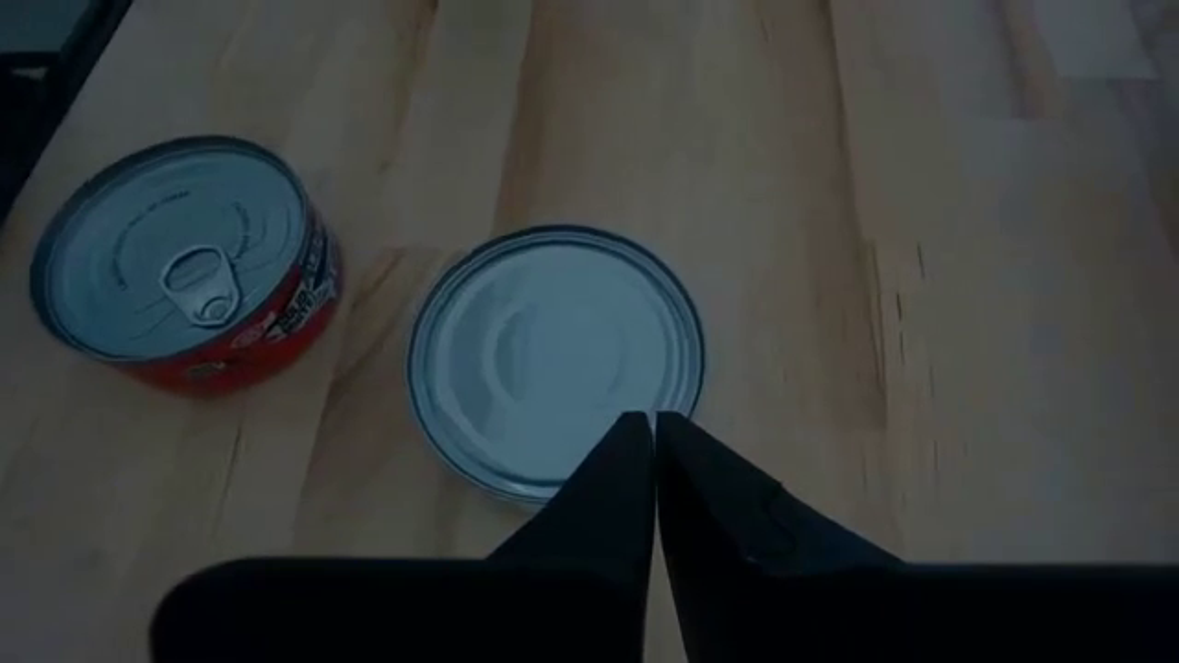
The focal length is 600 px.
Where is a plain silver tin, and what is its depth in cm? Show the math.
Position in the image: (551, 360)
Endpoints: (424, 428), (673, 275)
Size in pixels = sqrt((673 - 424)**2 + (428 - 275)**2) = 292 px
Actual size ~ 8.4 cm
Depth = focal length * actual size / size in pixels = 600 * 8.4 / 292 = 17.3 cm
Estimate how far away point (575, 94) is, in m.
0.257
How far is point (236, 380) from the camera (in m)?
0.198
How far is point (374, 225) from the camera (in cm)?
23.0
